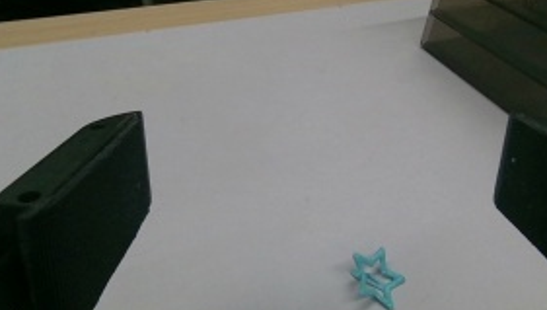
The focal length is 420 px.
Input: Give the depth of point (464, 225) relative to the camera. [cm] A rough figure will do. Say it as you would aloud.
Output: twenty-three centimetres
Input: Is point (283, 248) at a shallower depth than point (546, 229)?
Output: no
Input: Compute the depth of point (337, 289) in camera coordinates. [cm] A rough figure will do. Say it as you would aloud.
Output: twenty centimetres
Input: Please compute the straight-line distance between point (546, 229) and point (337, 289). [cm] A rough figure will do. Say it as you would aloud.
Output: thirteen centimetres
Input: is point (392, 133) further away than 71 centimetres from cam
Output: no
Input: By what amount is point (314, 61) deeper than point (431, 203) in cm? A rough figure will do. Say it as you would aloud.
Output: eleven centimetres
